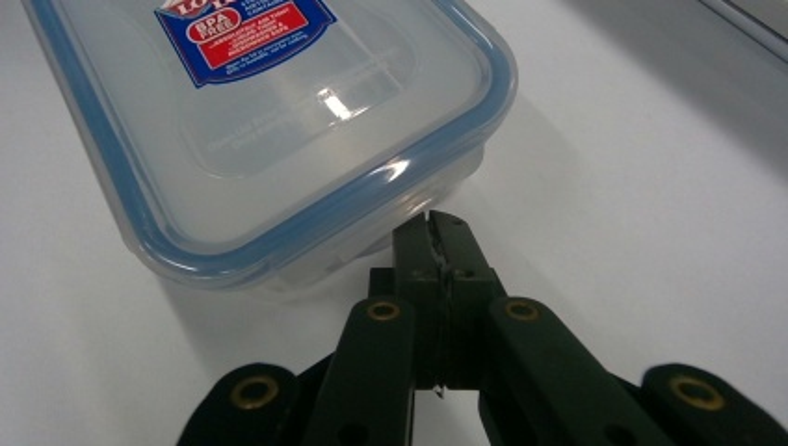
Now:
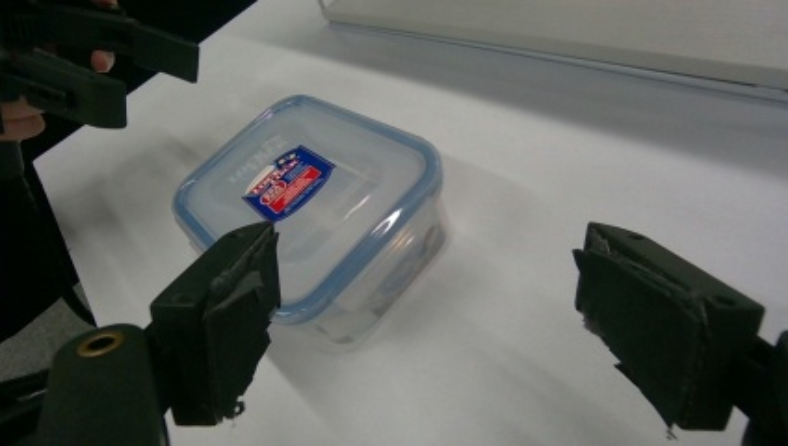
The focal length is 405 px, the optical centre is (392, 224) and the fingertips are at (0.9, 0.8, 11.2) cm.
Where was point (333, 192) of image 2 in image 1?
[322, 67]
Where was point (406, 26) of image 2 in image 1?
out of view
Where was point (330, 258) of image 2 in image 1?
[290, 189]
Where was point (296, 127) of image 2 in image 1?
out of view
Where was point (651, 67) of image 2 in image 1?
out of view
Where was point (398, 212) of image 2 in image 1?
[417, 157]
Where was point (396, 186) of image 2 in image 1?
[429, 106]
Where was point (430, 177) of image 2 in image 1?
[492, 108]
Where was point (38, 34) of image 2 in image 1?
out of view
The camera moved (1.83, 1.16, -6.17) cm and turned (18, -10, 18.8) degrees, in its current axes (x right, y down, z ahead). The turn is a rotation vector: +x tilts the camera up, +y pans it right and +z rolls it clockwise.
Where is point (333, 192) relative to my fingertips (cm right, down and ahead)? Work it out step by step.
Same point in image 1: (322, 67)
Lens distortion: small
With the camera's turn undone = (322, 67) rotated by (-18, 10, -18.8) degrees = (372, 218)
Parallax in x = 372 - 333 = 39 px
Pixels from centre = 372 - 392 = -20 px
Depth = (focal length · move right - pixels from centre · move ahead) / parallax = (405 · 1.83 - (-20) · (-6.17)) / 39 = (741.15 - 123.4) / 39 = 617.75 / 39 = 15.8 cm
Right of the camera = (x - centre x) · depth / focal length = (333 - 392) · 15.8 / 405 = -2.3 cm
Down from the camera = (y - centre y) · depth / focal length = (192 - 224) · 15.8 / 405 = -1.2 cm
From the fingertips = (right, down, depth) - fingertips = (-2.3, -1.2, 15.8) - (0.9, 0.8, 11.2) = (-3.2, -2.0, 4.6) cm
Between the fingers? no
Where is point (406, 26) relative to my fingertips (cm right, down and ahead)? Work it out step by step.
Same point in image 1: out of view, so can't triangulate
Depth by eye ≈ 31.4 cm
Right of the camera = (x - centre x) · depth / focal length = (406 - 392) · 31.4 / 405 = 1.1 cm
Down from the camera = (y - centre y) · depth / focal length = (26 - 224) · 31.4 / 405 = -15.4 cm
From the fingertips = (right, down, depth) - fingertips = (1.1, -15.4, 31.4) - (0.9, 0.8, 11.2) = (0.2, -16.2, 20.2) cm
Between the fingers? no
